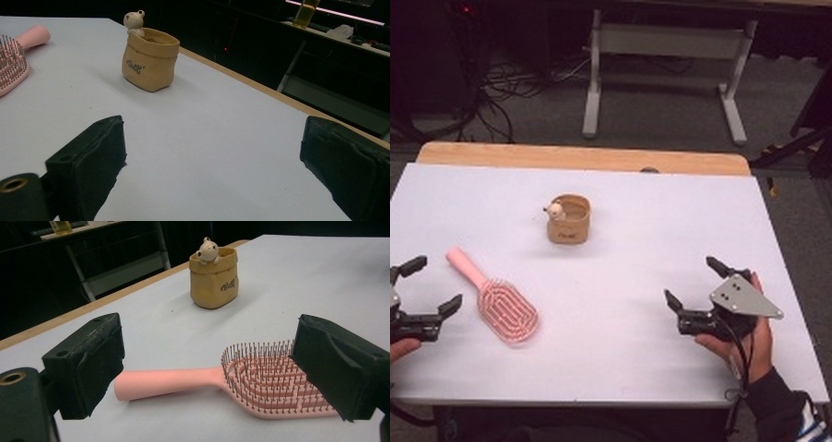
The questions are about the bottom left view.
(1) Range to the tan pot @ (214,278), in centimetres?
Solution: 29.7
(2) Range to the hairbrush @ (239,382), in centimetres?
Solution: 18.1
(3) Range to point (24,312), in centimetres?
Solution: 138.1
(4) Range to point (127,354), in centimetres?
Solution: 26.3
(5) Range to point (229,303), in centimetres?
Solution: 33.6
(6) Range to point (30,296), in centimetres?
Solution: 133.5
